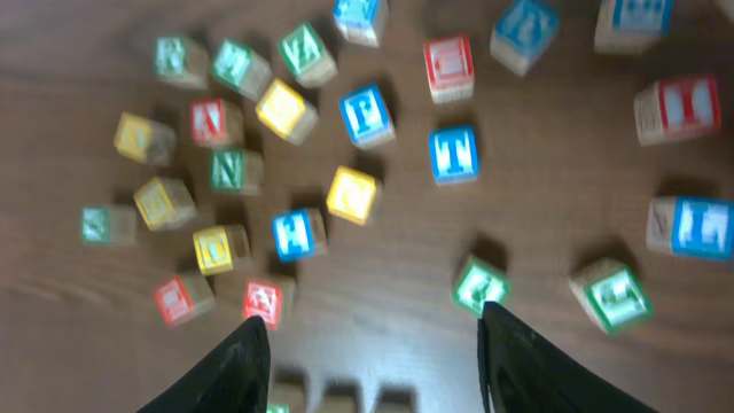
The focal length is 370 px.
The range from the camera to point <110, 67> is 35.7 centimetres.
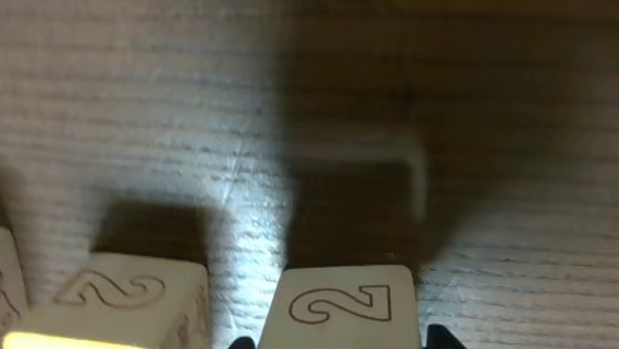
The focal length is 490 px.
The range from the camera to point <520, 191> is 9.9 centimetres.
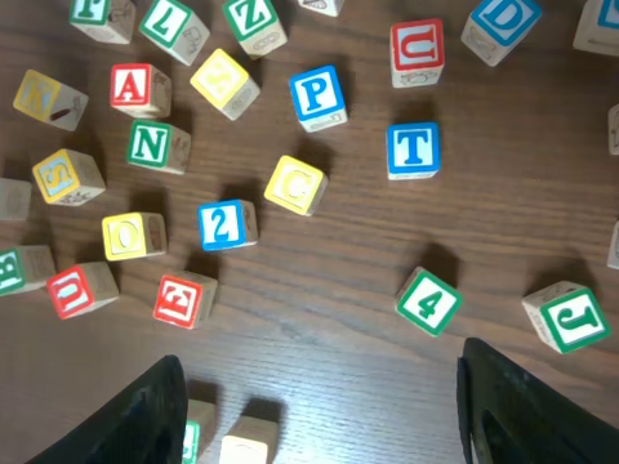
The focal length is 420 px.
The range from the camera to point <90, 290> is 28.7 centimetres.
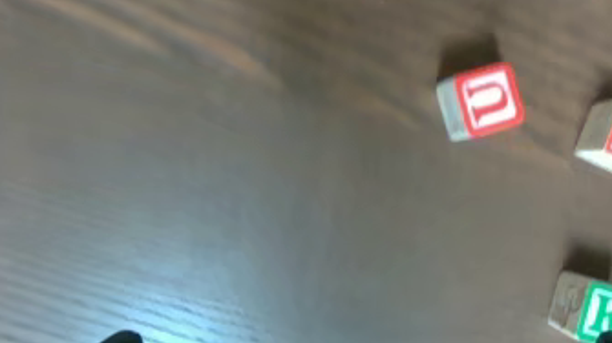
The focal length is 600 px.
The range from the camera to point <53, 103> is 29.4 centimetres.
